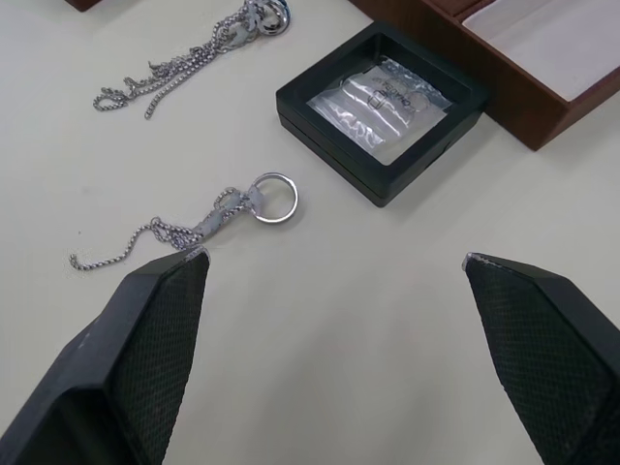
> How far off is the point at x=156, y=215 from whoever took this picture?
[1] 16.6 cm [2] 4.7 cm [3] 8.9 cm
[1] 16.6 cm
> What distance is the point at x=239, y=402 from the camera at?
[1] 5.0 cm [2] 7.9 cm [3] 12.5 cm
[3] 12.5 cm
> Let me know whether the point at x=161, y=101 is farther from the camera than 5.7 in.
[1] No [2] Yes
[2] Yes
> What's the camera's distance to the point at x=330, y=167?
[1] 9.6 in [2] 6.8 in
[2] 6.8 in
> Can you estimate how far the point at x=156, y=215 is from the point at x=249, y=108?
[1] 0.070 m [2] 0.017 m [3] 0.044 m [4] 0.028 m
[1] 0.070 m
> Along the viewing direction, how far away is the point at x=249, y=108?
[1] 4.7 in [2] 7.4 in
[2] 7.4 in
